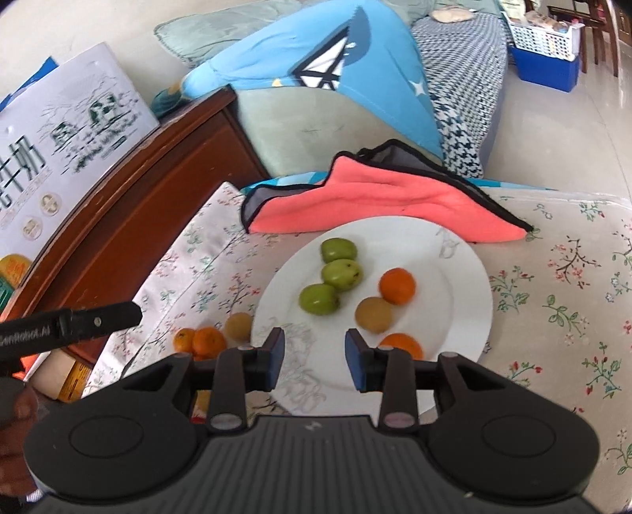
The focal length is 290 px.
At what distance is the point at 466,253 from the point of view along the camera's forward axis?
0.223 meters

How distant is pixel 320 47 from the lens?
0.276 m

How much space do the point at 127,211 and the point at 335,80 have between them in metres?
0.320

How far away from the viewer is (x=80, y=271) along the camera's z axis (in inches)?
11.90

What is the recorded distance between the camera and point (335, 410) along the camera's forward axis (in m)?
0.184

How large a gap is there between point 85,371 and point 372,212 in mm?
587

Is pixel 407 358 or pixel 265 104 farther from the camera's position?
pixel 265 104

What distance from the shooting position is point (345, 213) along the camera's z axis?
321 millimetres

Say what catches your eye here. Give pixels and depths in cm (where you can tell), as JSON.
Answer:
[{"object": "kiwi", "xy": [373, 314], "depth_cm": 21.1}, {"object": "folded towel", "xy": [380, 205], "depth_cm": 30.6}, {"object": "plate", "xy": [466, 316], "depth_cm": 19.2}, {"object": "patterned cloth", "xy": [571, 299]}, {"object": "mandarin", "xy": [397, 285], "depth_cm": 21.9}]

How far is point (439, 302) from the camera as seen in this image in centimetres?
21.6

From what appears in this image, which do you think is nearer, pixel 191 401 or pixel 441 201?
pixel 191 401

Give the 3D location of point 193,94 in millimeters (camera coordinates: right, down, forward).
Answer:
(-224, -325, 458)

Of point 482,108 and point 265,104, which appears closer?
point 265,104

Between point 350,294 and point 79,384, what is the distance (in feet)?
1.823

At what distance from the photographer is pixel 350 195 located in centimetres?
31.6

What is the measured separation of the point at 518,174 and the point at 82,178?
104.6cm

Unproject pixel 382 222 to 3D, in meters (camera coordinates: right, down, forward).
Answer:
(0.071, -0.044, 0.288)

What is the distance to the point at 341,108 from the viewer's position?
33.6 cm
